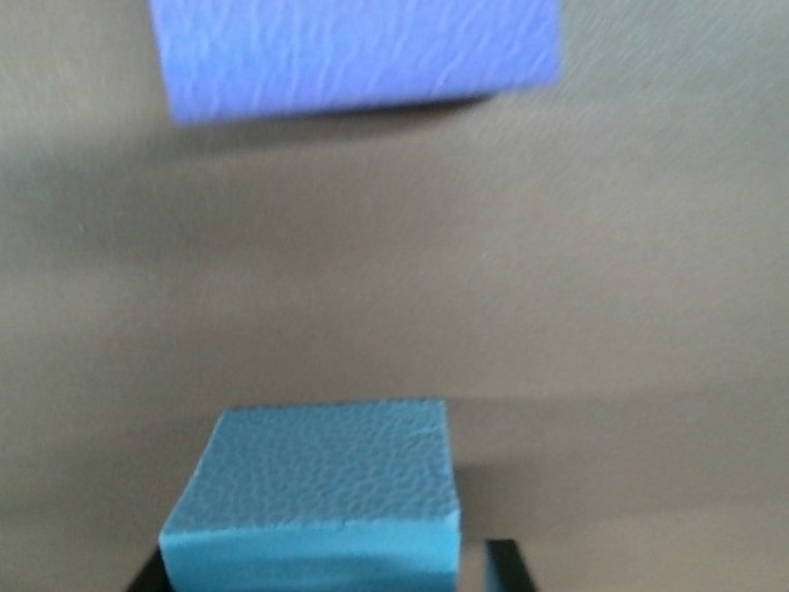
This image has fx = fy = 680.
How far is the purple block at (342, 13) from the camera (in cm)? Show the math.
Actual size: about 5.5 cm
Edge pixels: (152, 16), (559, 11)
Size in pixels = sqrt((559 - 152)^2 + (16 - 11)^2) = 407 px
Depth = focal length * actual size / size in pixels = 680 * 5.5 / 407 = 9.2 cm
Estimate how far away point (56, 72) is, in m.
0.150
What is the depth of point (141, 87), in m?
0.151
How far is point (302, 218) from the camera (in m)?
0.160
